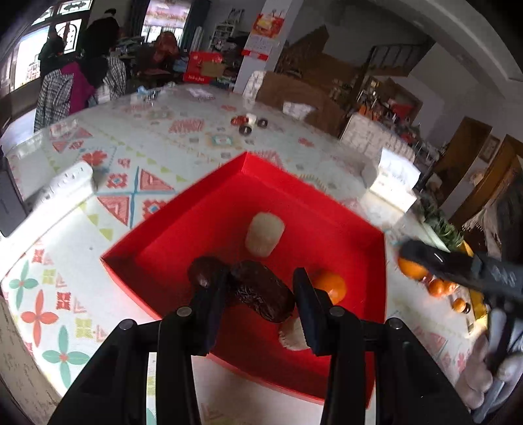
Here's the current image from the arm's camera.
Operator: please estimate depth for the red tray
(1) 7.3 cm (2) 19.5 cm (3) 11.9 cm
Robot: 2
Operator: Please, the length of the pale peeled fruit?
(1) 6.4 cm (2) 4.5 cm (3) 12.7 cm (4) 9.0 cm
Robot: 2
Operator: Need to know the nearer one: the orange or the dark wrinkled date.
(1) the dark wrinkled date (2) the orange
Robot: 1
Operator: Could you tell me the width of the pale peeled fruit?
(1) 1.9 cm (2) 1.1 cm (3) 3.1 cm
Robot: 3
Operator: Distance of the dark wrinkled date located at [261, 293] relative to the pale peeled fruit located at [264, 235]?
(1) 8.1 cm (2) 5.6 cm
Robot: 1
